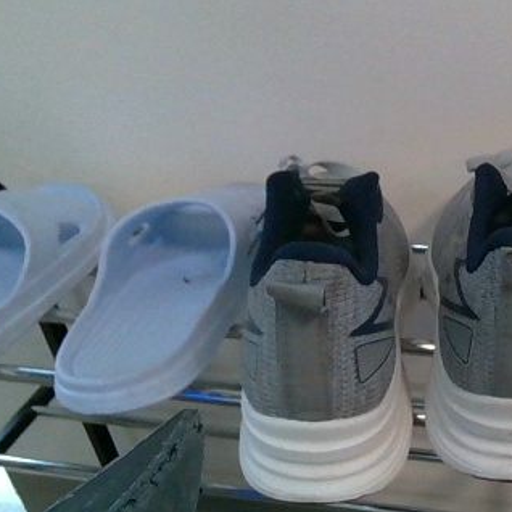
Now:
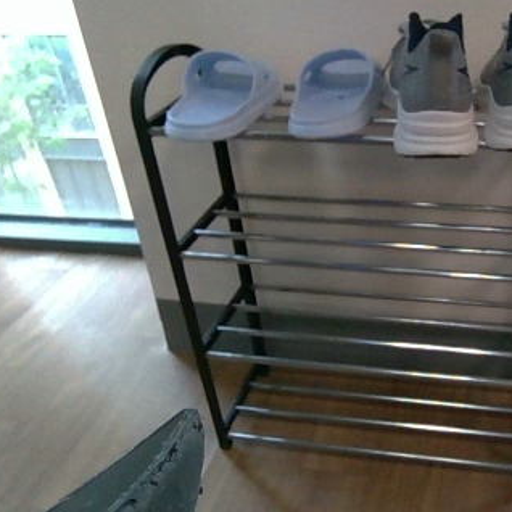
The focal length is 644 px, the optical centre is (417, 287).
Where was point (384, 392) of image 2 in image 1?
hidden
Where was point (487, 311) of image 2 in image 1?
hidden
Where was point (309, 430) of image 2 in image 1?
hidden
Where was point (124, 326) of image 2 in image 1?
hidden
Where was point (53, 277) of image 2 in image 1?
hidden
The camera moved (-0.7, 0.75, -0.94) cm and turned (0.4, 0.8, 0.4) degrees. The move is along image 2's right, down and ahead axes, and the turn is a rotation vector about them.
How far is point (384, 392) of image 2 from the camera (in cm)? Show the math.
In image 1: hidden, so can't triangulate
Estimated depth ≈ 106.1 cm
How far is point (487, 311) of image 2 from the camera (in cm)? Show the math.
In image 1: hidden, so can't triangulate
Estimated depth ≈ 101.5 cm
